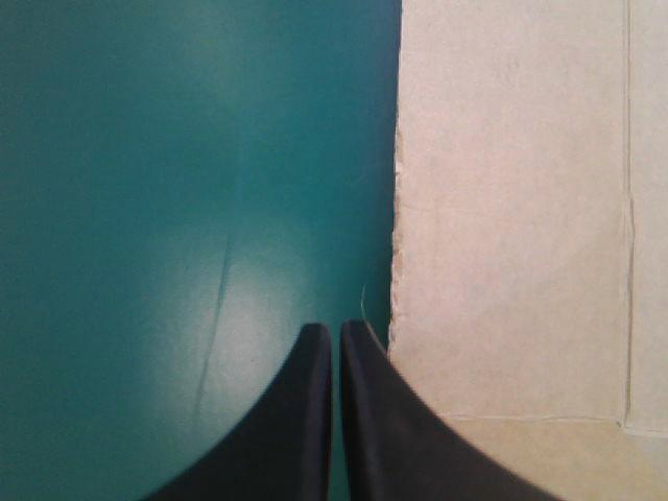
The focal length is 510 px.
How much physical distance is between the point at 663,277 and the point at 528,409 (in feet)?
0.257

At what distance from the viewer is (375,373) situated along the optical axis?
91mm

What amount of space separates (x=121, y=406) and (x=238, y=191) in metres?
0.125

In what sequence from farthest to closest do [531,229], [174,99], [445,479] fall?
[174,99] > [531,229] > [445,479]

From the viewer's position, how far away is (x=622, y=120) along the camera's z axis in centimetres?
22.6

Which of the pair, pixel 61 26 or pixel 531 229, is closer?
pixel 531 229

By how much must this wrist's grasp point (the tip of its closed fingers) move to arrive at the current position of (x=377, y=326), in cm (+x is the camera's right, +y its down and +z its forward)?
(2.1, 1.6, 12.0)

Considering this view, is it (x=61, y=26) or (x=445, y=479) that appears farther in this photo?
(x=61, y=26)

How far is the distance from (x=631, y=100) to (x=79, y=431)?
1.011ft

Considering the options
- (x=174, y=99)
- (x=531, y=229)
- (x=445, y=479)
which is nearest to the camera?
(x=445, y=479)

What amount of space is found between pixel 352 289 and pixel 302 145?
0.076m

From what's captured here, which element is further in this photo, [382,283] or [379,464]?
[382,283]

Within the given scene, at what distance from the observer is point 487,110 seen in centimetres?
23.7

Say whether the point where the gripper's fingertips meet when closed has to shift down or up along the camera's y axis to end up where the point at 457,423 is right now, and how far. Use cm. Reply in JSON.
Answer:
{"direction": "down", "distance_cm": 5.0}

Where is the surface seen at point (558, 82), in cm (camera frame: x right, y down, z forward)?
(10.3, -6.4, 23.3)

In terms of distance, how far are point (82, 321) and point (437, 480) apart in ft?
0.844

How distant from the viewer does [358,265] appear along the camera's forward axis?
0.245 metres

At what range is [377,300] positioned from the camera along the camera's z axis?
24.1cm

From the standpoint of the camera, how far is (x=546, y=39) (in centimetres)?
23.7

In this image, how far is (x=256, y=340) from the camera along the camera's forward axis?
9.95 inches

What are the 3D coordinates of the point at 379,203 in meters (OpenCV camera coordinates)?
(0.024, -0.010, 0.246)

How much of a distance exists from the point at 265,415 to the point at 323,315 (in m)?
0.168

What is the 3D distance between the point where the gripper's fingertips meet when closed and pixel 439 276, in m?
0.117

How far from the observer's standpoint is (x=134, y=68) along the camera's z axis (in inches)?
11.18

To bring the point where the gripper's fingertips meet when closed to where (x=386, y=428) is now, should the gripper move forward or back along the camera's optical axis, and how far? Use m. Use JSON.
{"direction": "back", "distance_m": 0.046}

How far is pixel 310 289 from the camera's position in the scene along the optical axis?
0.249 m

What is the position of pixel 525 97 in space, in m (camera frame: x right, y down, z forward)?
(0.089, -0.058, 0.235)
